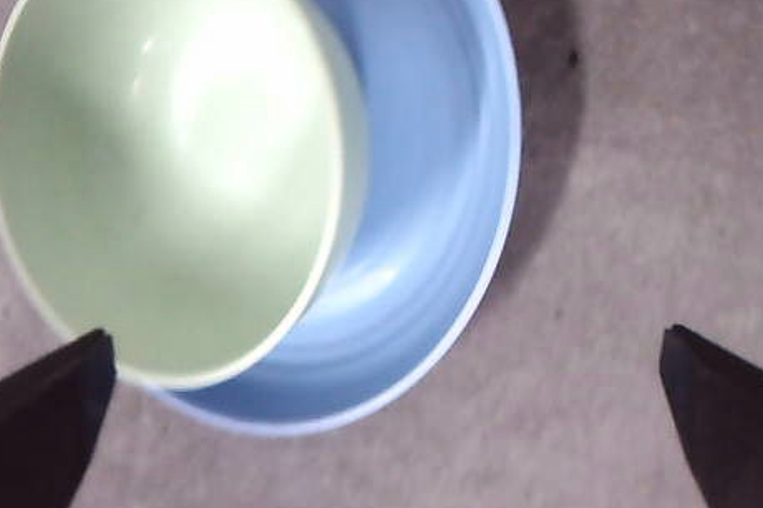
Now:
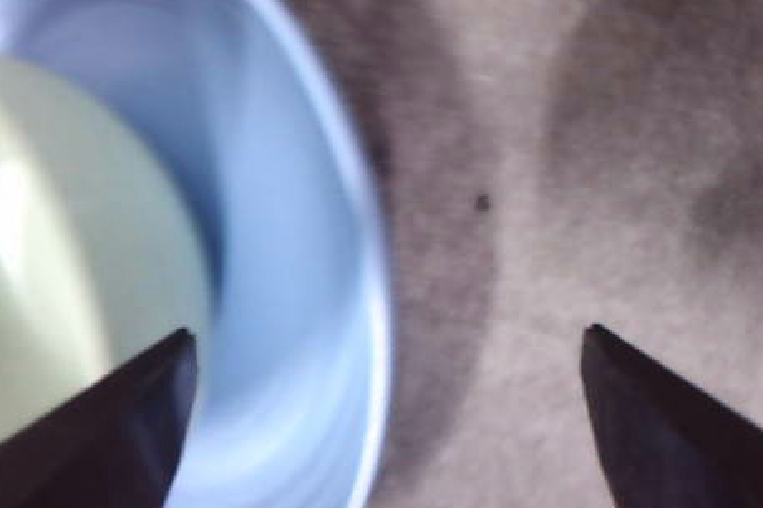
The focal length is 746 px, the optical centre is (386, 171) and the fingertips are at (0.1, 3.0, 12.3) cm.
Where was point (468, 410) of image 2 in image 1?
[558, 219]
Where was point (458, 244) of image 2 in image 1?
[554, 92]
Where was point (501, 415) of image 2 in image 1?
[585, 218]
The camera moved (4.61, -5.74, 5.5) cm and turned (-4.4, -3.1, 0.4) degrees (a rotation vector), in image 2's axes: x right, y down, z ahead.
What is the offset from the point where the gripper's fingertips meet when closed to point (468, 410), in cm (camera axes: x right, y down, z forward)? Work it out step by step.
Match in image 1: (558, 219)
Lens distortion: small
Corrected for the turn = (558, 219) rotated by (4.4, 3.1, -0.4) degrees = (601, 161)
Disparity in y = 161 - 410 = -249 px
Pixels from centre = 161 - 171 = -10 px
Depth = (focal length · move down - pixels from centre · move ahead) / disparity = (746 · (-5.74) - (-10) · 5.5) / (-249) = (-4282.04 - (-55)) / (-249) = -4227.04 / (-249) = 17.0 cm
Right of the camera = (x - centre x) · depth / focal length = (468 - 386) · 17.0 / 746 = 1.9 cm
Down from the camera = (y - centre y) · depth / focal length = (410 - 171) · 17.0 / 746 = 5.4 cm
Offset = (right, down, depth) - fingertips = (1.9, 5.4, 17.0) - (0.1, 3.0, 12.3) = (1.8, 2.4, 4.7) cm
Would closing now pinch that exact spot? no
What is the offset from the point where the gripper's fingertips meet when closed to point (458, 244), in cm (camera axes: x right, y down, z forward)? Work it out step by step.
Match in image 1: (554, 92)
Lens distortion: small
Corrected for the turn = (554, 92) rotated by (4.4, 3.1, -0.4) degrees = (598, 31)
Disparity in y = 31 - 244 = -213 px
Pixels from centre = 31 - 171 = -140 px
Depth = (focal length · move down - pixels from centre · move ahead) / disparity = (746 · (-5.74) - (-140) · 5.5) / (-213) = (-4282.04 - (-770)) / (-213) = -3512.04 / (-213) = 16.5 cm
Right of the camera = (x - centre x) · depth / focal length = (458 - 386) · 16.5 / 746 = 1.6 cm
Down from the camera = (y - centre y) · depth / focal length = (244 - 171) · 16.5 / 746 = 1.6 cm
Offset = (right, down, depth) - fingertips = (1.6, 1.6, 16.5) - (0.1, 3.0, 12.3) = (1.5, -1.4, 4.2) cm
Would closing now pinch that exact spot? no
